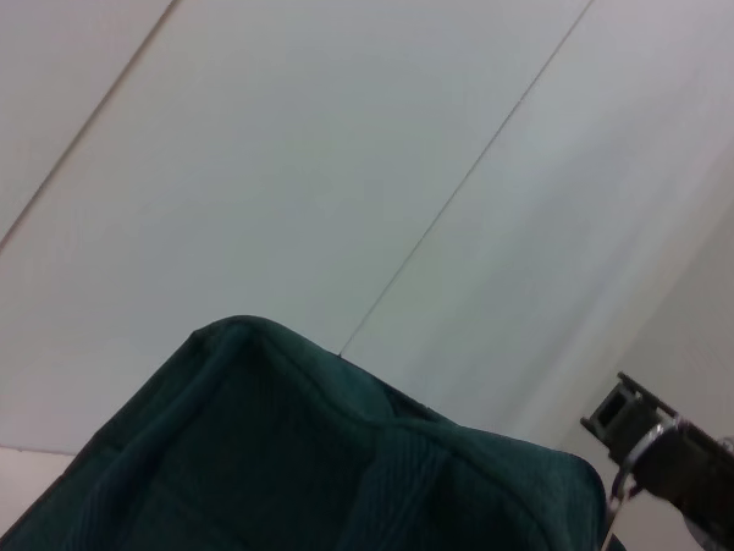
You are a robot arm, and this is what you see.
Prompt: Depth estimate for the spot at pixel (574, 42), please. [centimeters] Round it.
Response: 74 centimeters

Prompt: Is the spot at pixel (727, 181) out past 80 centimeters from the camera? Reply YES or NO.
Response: YES

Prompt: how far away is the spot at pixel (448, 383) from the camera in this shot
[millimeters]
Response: 979 millimeters

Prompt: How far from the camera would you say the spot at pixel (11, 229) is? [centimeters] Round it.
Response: 39 centimeters

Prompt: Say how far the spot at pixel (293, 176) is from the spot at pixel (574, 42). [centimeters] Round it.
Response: 37 centimeters

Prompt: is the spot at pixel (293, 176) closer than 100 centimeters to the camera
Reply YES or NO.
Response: YES

